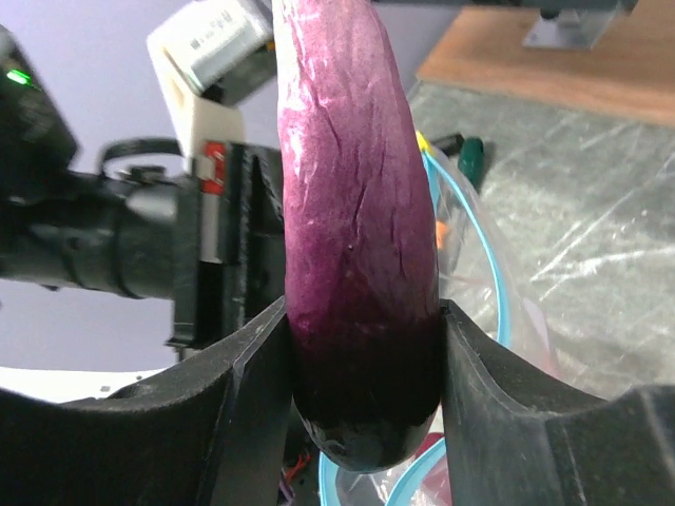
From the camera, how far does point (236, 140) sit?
0.214m

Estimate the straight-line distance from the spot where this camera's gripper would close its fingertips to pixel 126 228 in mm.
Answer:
122

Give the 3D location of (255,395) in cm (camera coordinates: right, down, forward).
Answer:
(-1.6, 2.9, 9.5)

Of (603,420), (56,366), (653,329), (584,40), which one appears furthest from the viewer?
(56,366)

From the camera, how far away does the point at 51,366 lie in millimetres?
661

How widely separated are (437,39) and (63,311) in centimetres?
67.8

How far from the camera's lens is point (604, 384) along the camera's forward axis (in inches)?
12.55

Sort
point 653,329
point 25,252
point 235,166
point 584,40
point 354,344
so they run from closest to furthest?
point 354,344
point 235,166
point 25,252
point 653,329
point 584,40

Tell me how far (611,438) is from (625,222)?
39.2 centimetres

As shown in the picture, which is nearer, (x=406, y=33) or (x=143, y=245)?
(x=143, y=245)

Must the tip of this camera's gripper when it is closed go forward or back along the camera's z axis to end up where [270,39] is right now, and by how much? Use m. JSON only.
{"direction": "forward", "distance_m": 0.036}

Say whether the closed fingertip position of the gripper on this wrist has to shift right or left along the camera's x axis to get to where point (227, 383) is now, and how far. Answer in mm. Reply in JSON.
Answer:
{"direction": "left", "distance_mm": 29}

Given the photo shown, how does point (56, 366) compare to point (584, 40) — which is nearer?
point (584, 40)

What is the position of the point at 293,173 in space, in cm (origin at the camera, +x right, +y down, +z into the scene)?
(-1.0, -1.9, 11.1)

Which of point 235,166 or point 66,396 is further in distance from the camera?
point 66,396

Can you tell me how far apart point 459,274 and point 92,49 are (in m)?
0.486

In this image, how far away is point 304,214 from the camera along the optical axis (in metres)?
0.110

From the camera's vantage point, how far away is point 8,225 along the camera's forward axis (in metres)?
0.208

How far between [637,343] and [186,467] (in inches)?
13.76

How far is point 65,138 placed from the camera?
0.205 meters

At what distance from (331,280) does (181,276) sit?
4.23 inches

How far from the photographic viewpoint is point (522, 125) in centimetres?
49.3

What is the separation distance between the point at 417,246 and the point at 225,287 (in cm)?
12.0

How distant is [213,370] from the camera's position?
0.289 feet

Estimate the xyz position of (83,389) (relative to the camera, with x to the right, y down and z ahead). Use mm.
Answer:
(-214, 116, 411)

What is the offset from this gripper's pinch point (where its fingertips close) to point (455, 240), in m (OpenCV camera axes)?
(0.118, -0.031, 0.337)

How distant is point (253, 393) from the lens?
9.4cm
